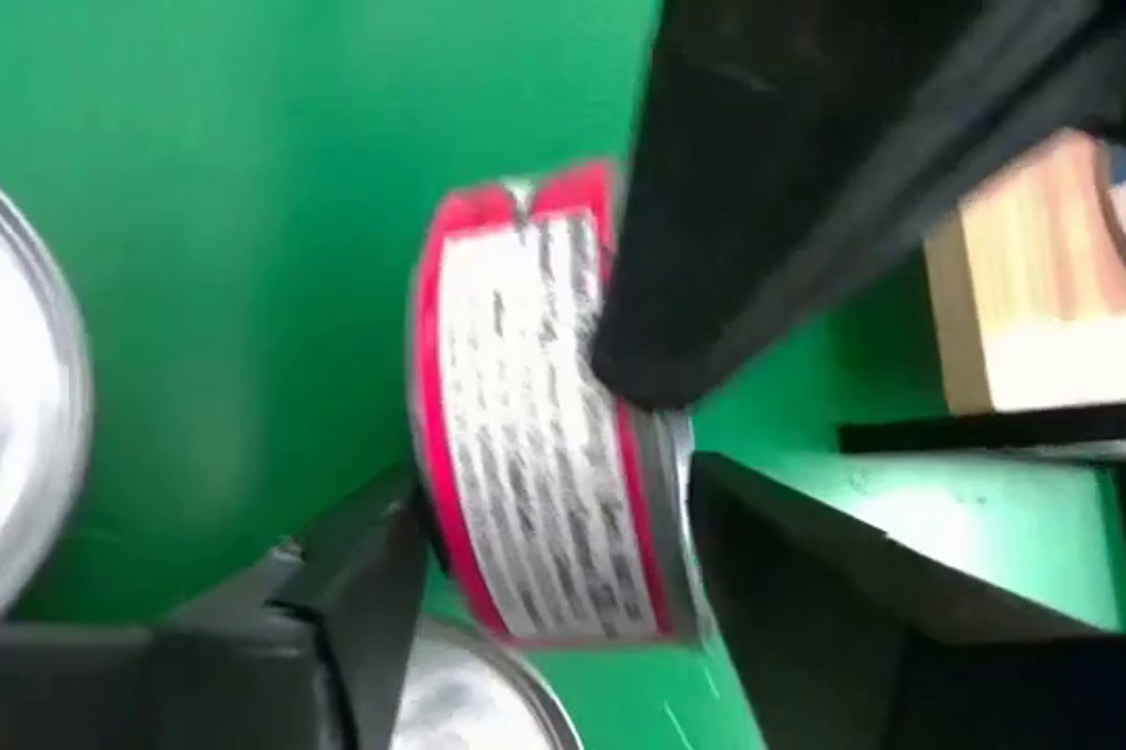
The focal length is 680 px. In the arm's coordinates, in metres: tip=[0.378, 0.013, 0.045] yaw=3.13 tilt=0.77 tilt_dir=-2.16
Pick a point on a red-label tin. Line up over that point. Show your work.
Red-label tin: at (539, 407)
Spot straight below the gripper: (552, 488)
Error right in the image ≈ -0.014 m
Error up in the image ≈ 0.009 m
Image right, in the arm's axes = (cos(yaw), sin(yaw)) = (cos(3.13), sin(3.13)) = (-1.000, 0.012)
Image up, in the arm's axes = (-sin(yaw), cos(yaw)) = (-0.012, -1.000)
Move = error right × image right + error up × image up = -0.014 × (-1.000, 0.012) + 0.009 × (-0.012, -1.000) = (0.014, -0.009) m
Target = tip + move = (0.378, 0.013) + (0.014, -0.009) = (0.392, 0.004) m
Length of the move = √(0.014² + (-0.009)²) = 0.017 m
Lined up to begin with (within 0.02 m)? 0.017 < 0.02, so yes
